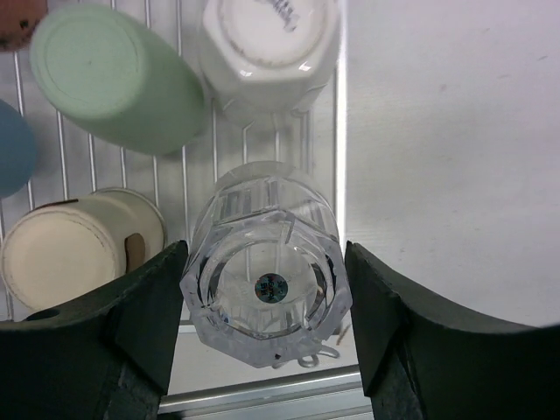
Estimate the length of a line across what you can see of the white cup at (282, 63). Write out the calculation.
Real size ≈ 6.9 cm
Edges: (200, 63), (335, 63)
Size in the image = 335 - 200 = 135 px
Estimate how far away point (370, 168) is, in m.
0.33
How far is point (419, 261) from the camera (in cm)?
34.5
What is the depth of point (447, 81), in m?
0.32
